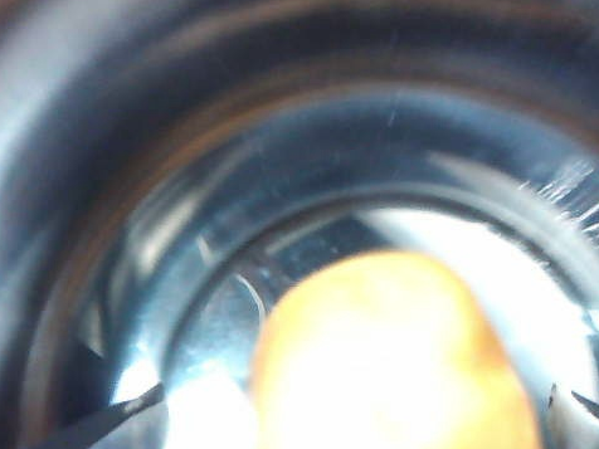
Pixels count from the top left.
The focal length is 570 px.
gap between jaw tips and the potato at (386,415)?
1.2 inches.
